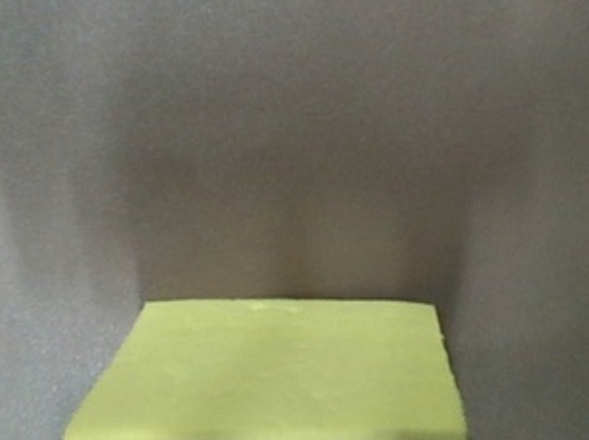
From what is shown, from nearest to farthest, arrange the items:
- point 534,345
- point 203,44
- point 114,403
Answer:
1. point 114,403
2. point 203,44
3. point 534,345

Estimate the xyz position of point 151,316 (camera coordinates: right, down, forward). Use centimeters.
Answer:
(-2.9, 2.0, 16.1)

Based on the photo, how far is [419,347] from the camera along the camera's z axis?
144 mm

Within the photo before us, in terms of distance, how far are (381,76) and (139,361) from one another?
73 millimetres

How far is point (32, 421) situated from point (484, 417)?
0.104 meters

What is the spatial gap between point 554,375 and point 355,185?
0.221ft

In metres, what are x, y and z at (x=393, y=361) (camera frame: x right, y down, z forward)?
(0.018, 0.025, 0.138)

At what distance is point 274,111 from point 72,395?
78 millimetres

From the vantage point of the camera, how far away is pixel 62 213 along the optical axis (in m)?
0.163

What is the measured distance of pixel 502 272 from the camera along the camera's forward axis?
17.2 centimetres

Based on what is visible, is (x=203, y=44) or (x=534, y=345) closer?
(x=203, y=44)

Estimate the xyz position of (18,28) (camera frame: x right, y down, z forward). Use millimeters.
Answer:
(-54, -38, 151)

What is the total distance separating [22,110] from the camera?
156mm

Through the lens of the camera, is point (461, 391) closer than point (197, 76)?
No

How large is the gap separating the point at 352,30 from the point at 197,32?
0.031 m

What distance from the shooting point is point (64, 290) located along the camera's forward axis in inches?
6.65

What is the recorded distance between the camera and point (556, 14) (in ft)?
0.507

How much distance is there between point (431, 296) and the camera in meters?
0.173

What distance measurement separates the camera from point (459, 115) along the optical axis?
0.526ft

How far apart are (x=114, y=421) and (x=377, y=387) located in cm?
4.2

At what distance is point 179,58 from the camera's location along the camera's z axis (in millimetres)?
155

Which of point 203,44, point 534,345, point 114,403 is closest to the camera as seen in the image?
point 114,403
